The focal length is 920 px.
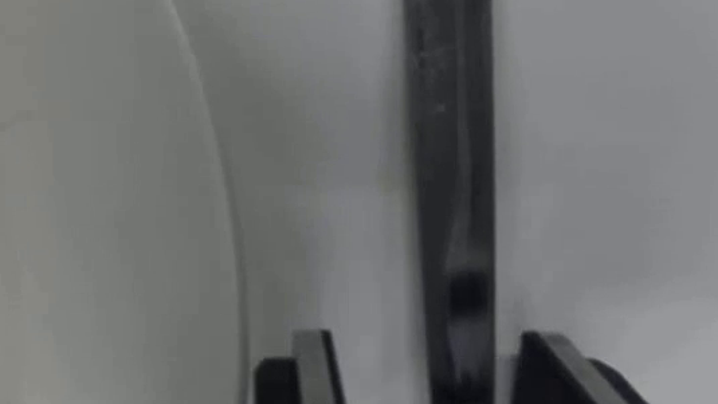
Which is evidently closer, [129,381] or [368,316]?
[129,381]

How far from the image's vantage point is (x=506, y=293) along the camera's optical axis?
0.553 ft

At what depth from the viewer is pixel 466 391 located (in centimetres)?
16.6

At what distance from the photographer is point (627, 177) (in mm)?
170

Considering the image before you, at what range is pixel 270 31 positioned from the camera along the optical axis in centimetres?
16.6

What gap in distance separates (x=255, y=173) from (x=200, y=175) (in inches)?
0.88

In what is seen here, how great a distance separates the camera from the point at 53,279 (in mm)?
149

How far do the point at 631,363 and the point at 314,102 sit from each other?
74mm

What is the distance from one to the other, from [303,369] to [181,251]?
0.027 meters

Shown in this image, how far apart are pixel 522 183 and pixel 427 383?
40mm

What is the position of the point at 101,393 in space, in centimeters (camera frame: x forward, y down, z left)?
(14.6, 3.2, 4.3)

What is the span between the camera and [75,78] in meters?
0.146

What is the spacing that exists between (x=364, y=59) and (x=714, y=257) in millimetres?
71

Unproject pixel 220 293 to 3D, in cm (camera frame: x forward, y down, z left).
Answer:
(14.4, 1.5, 2.2)

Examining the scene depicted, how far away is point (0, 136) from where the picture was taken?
0.150 metres

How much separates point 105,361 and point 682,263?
10.3 cm

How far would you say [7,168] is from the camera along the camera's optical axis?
0.492ft

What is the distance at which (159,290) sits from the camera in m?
0.145

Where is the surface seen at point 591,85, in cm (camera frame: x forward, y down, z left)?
(17.0, -2.0, -4.0)
